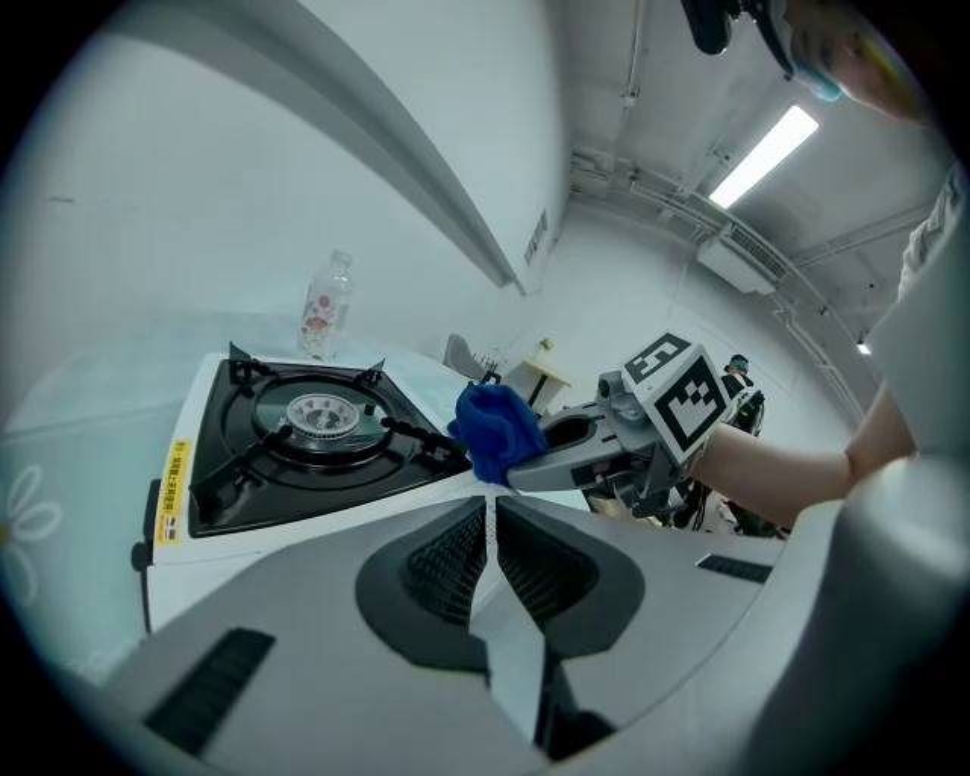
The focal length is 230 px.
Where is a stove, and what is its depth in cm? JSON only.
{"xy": [303, 440], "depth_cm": 14.8}
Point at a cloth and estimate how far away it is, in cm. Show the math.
Position in the image: (497, 429)
Edge pixels: (463, 389), (519, 463)
Apparent size = sqrt((519 - 463)^2 + (463 - 389)^2) = 93 px
Real size ≈ 7.9 cm
Depth = focal length * real size / apparent size = 230 * 7.9 / 93 = 19.5 cm
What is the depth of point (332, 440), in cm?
16.6
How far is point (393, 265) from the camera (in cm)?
92.2
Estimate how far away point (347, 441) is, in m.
0.171
